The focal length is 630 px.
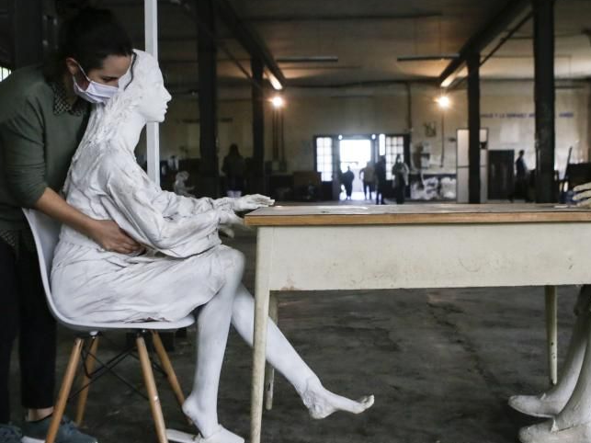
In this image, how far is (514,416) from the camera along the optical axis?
7.51 ft

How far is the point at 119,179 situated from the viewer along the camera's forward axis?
72.9 inches

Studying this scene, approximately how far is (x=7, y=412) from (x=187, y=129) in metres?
20.3

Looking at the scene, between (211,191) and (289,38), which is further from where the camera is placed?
(289,38)

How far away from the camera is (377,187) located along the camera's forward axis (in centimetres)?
1684

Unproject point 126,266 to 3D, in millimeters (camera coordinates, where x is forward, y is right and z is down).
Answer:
(1924, -493, 133)

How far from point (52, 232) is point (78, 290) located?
0.80 feet

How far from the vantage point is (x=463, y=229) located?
5.99 feet

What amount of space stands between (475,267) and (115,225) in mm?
1062

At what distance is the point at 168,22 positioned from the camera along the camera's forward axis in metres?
13.5

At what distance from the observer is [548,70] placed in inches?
402

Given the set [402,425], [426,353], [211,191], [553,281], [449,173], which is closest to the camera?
[553,281]

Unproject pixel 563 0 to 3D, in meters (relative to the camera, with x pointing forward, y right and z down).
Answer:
(11.38, 5.01, -4.14)

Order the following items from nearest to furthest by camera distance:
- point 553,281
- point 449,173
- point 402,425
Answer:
point 553,281 < point 402,425 < point 449,173

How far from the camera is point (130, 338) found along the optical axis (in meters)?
3.50

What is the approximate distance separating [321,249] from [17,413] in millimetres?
1519

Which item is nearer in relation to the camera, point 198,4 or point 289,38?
point 198,4

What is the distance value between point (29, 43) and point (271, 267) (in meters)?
2.54

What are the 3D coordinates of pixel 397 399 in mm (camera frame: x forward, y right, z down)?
(2540, 412, 717)

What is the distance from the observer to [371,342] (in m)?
3.45

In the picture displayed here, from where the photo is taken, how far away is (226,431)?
2116 mm

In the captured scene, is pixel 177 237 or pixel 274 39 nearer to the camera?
pixel 177 237

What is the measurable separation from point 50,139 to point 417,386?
173 cm
